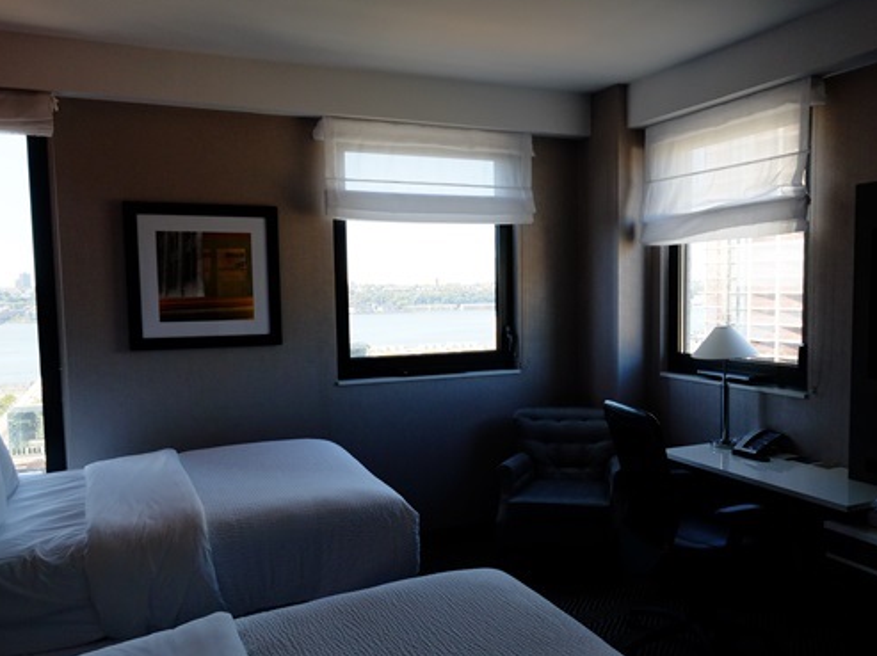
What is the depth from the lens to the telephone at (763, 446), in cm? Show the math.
Opposite edges: (732, 452), (791, 439)
Actual size parallel to the image plane ≈ 30.9 cm
Apparent size = √((791 − 732)² + (452 − 439)²) = 60 px
Focal length ≈ 750 px
Depth = focal length × actual size / apparent size = 750 × 30.9 / 60 = 386.2 cm
